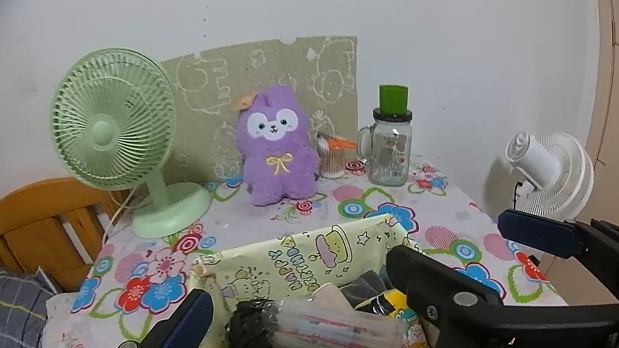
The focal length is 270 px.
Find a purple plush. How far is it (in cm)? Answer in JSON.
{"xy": [277, 154], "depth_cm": 44.4}
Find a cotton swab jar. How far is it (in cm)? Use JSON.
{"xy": [332, 163], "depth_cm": 52.3}
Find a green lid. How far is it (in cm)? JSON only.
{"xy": [393, 100], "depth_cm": 42.1}
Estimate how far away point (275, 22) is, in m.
0.418
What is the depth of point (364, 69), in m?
0.508
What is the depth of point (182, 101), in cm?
46.1
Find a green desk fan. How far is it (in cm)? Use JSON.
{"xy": [111, 123], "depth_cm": 25.2}
